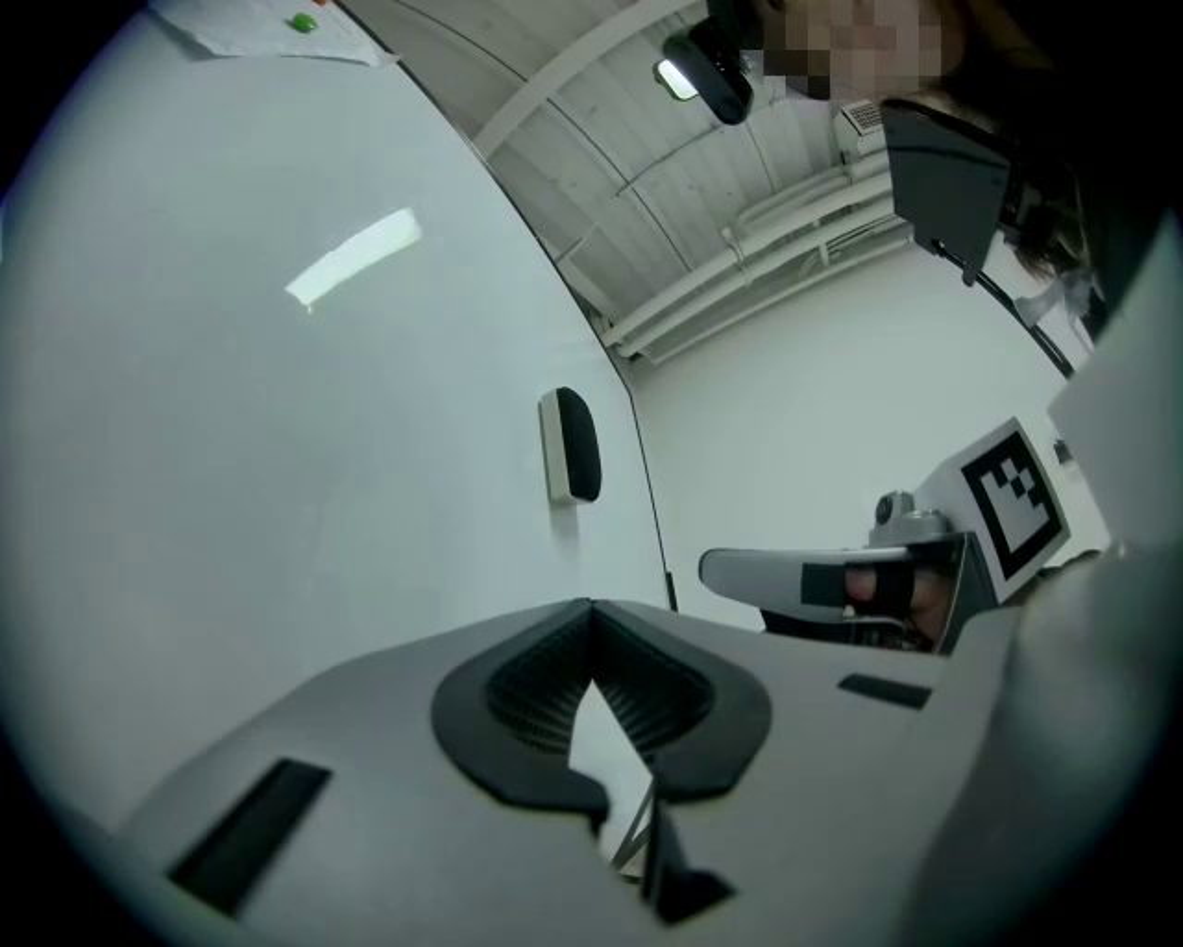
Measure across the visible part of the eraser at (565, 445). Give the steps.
Physical size ≈ 5.4 cm
Edge pixels: (542, 448), (597, 442)
Size in the image = √((597 − 542)² + (448 − 442)²) = 55 px
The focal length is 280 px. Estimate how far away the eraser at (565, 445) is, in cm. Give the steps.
Depth = focal length × physical size / size in the image = 280 × 5.4 / 55 = 27.5 cm
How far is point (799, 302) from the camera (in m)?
1.378
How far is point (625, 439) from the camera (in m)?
0.650
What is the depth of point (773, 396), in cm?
140.1
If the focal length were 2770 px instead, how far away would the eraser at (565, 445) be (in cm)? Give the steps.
Depth = focal length × physical size / size in the image = 2770 × 5.4 / 55 = 272.0 cm
